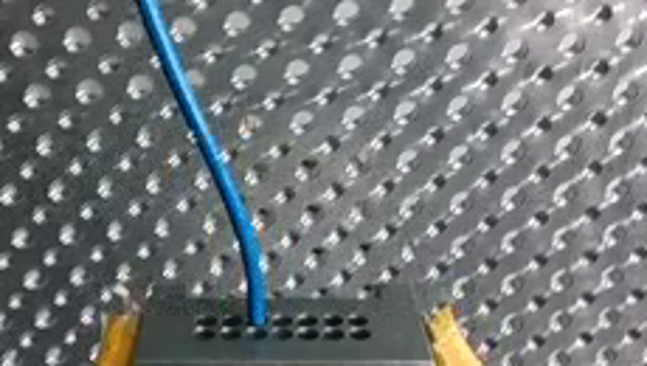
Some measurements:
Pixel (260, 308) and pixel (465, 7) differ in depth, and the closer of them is pixel (260, 308).
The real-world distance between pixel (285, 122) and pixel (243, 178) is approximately 2.9 cm.
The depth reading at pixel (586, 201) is 34.5 cm.
